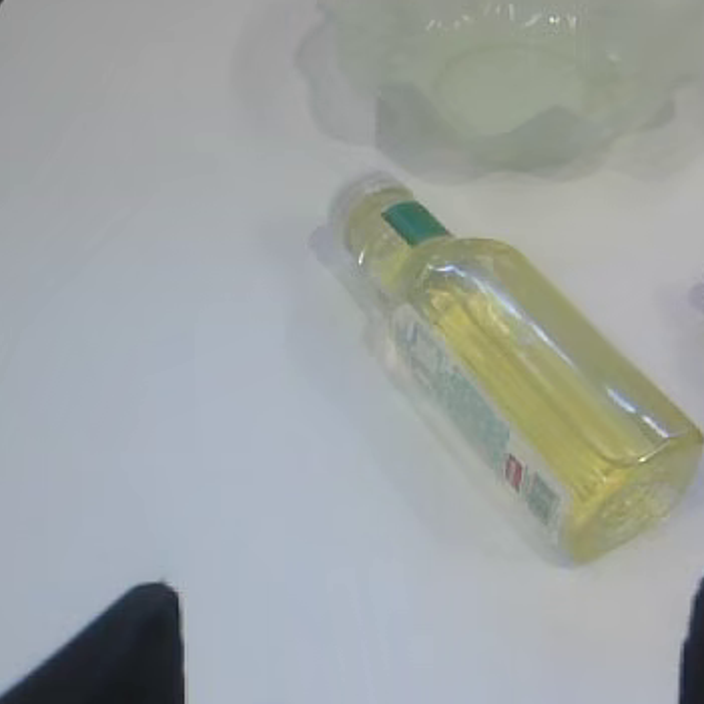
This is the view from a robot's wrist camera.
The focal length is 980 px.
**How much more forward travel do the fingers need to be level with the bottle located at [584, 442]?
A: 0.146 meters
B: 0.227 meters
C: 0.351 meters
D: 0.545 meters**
B

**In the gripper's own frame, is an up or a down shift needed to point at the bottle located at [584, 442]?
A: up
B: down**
B

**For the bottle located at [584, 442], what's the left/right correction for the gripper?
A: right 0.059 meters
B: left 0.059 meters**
A

